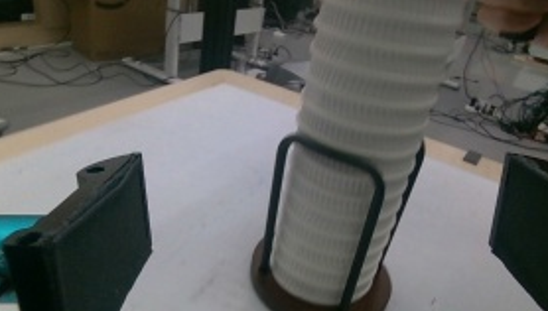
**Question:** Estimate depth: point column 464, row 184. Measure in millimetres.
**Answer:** 515 mm.

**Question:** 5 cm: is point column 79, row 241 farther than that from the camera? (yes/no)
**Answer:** Yes.

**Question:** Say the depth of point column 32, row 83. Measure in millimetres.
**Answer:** 2116 mm.

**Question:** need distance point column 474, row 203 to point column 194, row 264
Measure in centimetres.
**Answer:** 32.6 cm.

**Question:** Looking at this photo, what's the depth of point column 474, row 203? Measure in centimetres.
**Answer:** 47.6 cm.

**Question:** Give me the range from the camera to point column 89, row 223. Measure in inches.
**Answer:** 2.7 in.

